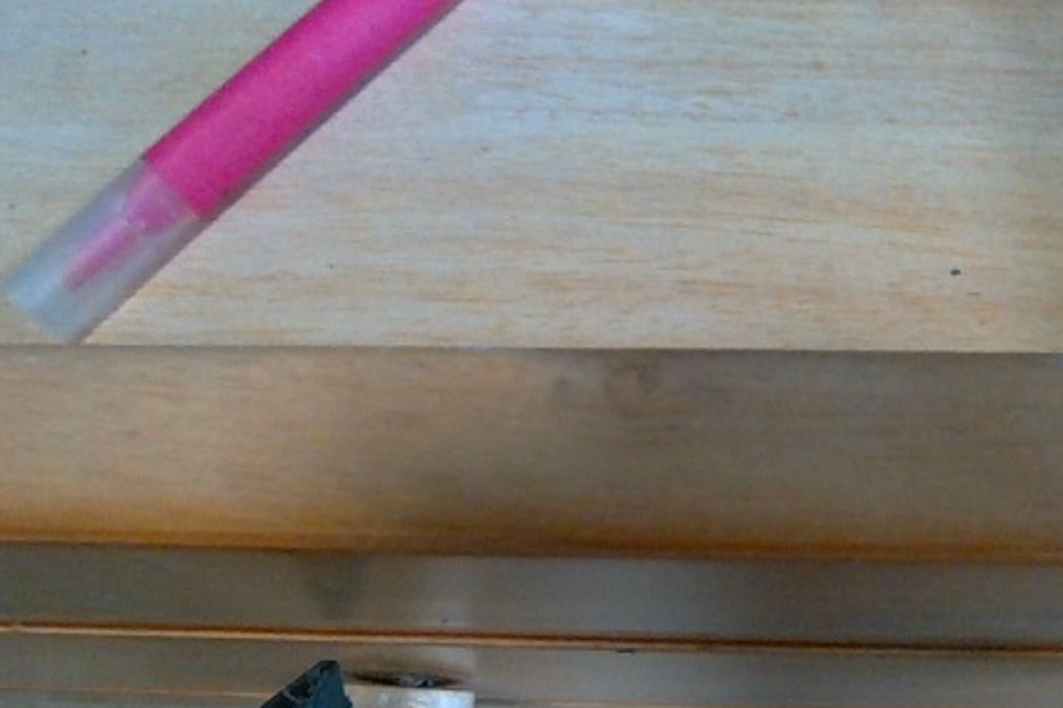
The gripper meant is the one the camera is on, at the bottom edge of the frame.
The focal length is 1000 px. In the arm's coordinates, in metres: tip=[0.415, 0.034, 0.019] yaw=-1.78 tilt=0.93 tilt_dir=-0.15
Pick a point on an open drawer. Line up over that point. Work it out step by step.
Open drawer: pixel (654, 454)
Spot straight below the gripper: (733, 685)
Gap right in the image ~ -0.005 m
Gap up in the image ~ 0.010 m
Image right, in the arm's axes = (cos(yaw), sin(yaw)) = (cos(-1.78), sin(-1.78)) = (-0.208, -0.978)
Image up, in the arm's axes = (-sin(yaw), cos(yaw)) = (0.978, -0.208)
Move = gap right * image right + gap up * image up = -0.005 * (-0.208, -0.978) + 0.010 * (0.978, -0.208) = (0.011, 0.003) m
Goal = tip + move = (0.415, 0.034) + (0.011, 0.003) = (0.426, 0.037) m
Length of the move = sqrt(0.011**2 + 0.003**2) = 0.011 m
Already lined up (within 0.02 m)? 0.011 < 0.02, so yes
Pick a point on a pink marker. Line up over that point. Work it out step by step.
Pink marker: pixel (266, 101)
Spot straight below the gripper: (733, 685)
Gap right in the image ~ -0.087 m
Gap up in the image ~ 0.118 m
Image right, in the arm's axes = (cos(yaw), sin(yaw)) = (cos(-1.78), sin(-1.78)) = (-0.208, -0.978)
Image up, in the arm's axes = (-sin(yaw), cos(yaw)) = (0.978, -0.208)
Move = gap right * image right + gap up * image up = -0.087 * (-0.208, -0.978) + 0.118 * (0.978, -0.208) = (0.133, 0.061) m
Goal = tip + move = (0.415, 0.034) + (0.133, 0.061) = (0.548, 0.095) m
Length of the move = sqrt(0.133**2 + 0.061**2) = 0.146 m
Already lined up (within 0.02 m)? 0.146 >= 0.02, so no
